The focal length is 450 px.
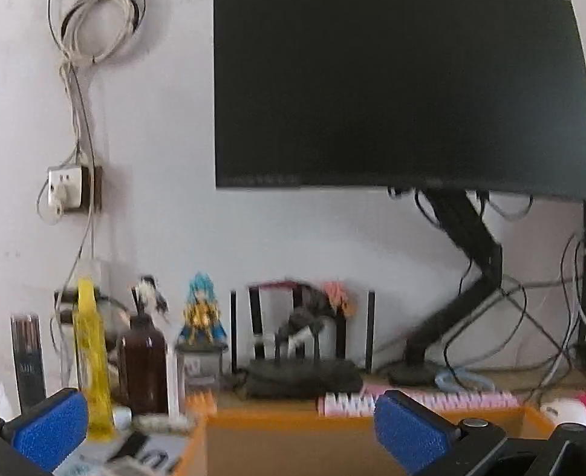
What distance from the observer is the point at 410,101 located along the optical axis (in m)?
0.583

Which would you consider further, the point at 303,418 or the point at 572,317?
the point at 572,317

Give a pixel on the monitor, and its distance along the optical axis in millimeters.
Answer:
(399,81), 583 millimeters

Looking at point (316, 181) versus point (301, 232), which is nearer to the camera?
point (316, 181)

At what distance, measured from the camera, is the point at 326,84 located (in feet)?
1.915

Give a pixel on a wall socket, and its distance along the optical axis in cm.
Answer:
(63,187), 80.2 cm

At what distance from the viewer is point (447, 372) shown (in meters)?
0.762

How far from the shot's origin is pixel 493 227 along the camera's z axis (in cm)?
81.4

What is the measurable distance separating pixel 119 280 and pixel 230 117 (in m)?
0.449

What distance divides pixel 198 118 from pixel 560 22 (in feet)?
2.238

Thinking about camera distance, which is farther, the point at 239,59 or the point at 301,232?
the point at 301,232

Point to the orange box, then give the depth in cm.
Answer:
(351,456), 33.8 cm

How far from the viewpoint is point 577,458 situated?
7.6 cm

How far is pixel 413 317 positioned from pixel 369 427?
0.517 meters

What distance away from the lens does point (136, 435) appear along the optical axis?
0.510m

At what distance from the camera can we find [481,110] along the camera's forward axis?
582 mm

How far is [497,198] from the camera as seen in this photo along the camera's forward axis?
0.813m

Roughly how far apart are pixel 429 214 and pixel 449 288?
14.4cm

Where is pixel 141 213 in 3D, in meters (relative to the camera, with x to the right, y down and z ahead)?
(-0.294, -0.052, 0.850)

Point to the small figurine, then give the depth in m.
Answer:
(204,320), 0.601 m

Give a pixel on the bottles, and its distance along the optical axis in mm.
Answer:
(139, 368), 566 mm

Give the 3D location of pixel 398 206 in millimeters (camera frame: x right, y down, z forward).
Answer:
(196, -60, 830)
